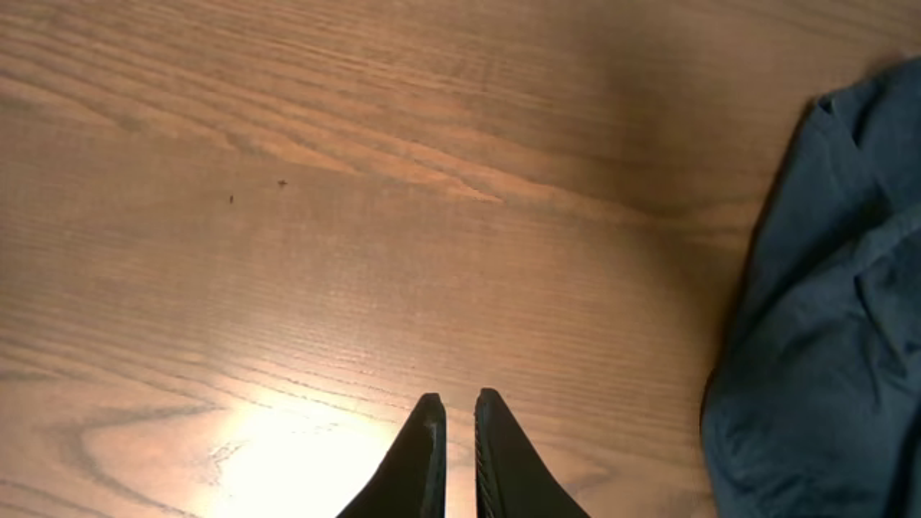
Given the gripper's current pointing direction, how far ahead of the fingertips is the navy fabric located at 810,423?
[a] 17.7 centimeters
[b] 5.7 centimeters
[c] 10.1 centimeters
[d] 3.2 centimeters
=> a
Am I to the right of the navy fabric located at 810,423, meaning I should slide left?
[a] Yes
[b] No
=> b
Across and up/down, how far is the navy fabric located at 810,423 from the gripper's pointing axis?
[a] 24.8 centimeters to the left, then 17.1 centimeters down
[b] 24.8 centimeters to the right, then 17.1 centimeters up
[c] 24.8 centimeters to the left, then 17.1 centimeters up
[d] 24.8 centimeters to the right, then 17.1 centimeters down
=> d
